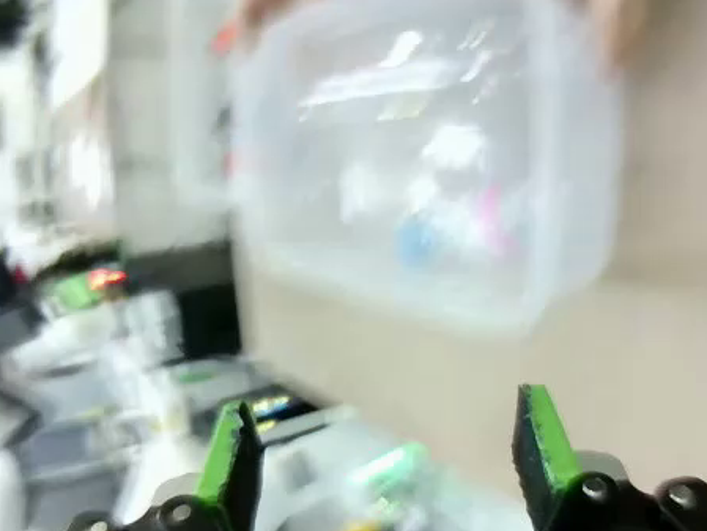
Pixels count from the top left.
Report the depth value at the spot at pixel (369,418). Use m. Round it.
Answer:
0.71m
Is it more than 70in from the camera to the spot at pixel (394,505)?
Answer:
No
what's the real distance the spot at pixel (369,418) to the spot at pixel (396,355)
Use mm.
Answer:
116mm
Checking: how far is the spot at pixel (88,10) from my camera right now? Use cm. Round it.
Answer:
174cm
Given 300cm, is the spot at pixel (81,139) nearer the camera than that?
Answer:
Yes
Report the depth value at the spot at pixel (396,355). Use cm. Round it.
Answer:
64cm
